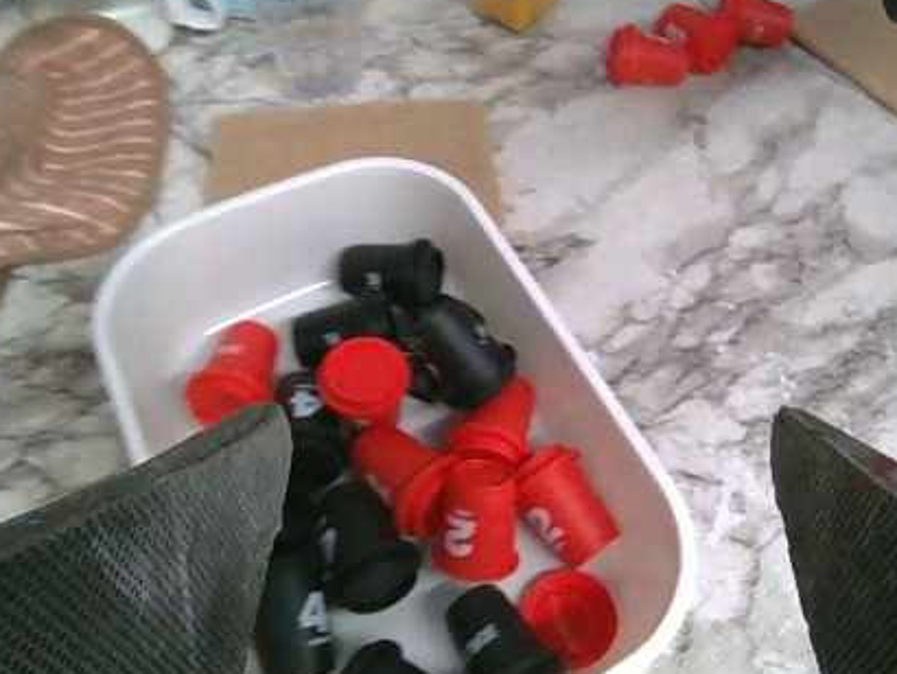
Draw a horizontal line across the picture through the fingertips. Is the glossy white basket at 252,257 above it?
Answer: Yes
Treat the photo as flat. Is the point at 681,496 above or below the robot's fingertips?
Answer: Below
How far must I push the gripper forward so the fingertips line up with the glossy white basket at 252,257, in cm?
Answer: Approx. 18.6 cm
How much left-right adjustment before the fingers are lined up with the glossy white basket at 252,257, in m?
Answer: Left: 0.121 m
